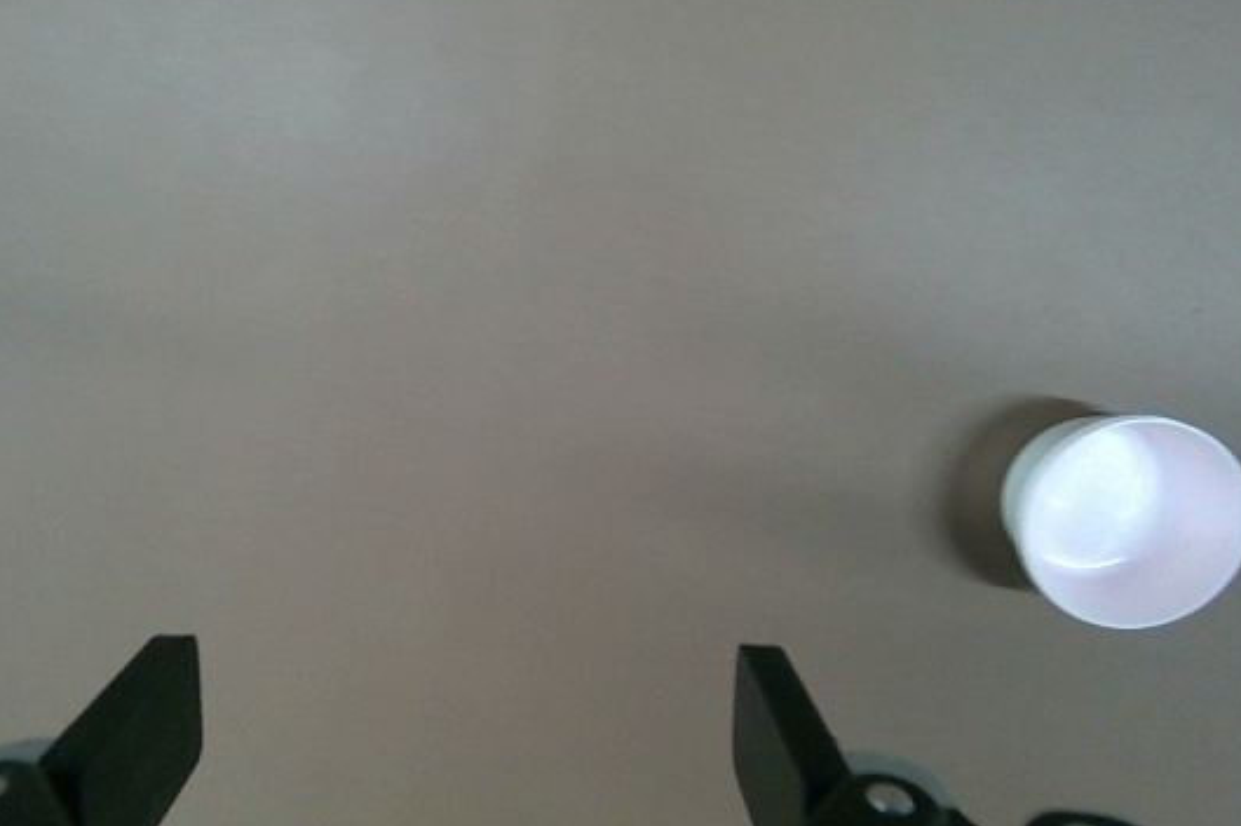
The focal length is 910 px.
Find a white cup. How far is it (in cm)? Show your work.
Pixel: (1134, 519)
Edge pixels: (1128, 416), (1128, 630)
Apparent span = 630 − 416 = 214 px
Physical span ≈ 11.9 cm
Depth = focal length × physical span / apparent span = 910 × 11.9 / 214 = 50.6 cm
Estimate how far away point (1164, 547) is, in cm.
51.5
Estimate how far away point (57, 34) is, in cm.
53.1
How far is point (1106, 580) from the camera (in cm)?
52.1
